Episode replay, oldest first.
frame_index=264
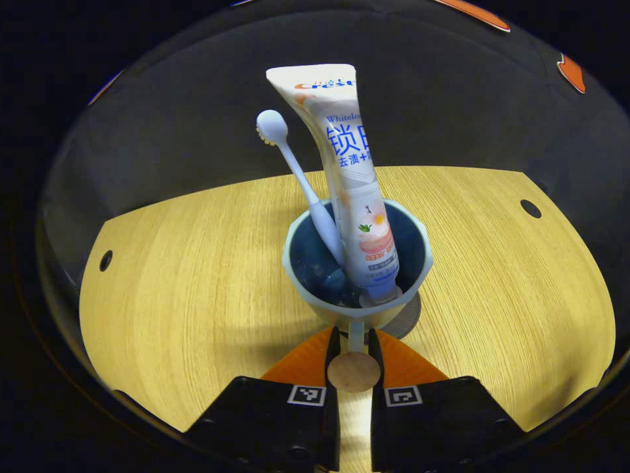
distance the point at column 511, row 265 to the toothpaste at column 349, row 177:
28.1 centimeters
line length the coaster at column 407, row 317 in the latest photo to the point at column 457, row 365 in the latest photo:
9.0 centimeters
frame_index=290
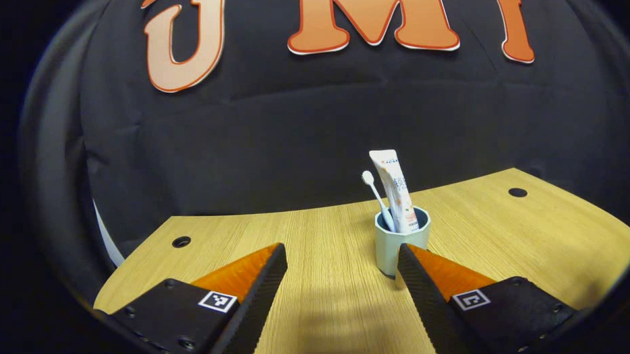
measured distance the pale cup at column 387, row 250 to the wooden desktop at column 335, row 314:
13.6 centimeters
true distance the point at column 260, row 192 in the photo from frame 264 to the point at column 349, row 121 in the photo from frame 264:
25.8 centimeters
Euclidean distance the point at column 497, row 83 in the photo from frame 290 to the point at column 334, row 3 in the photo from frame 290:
45.6 centimeters
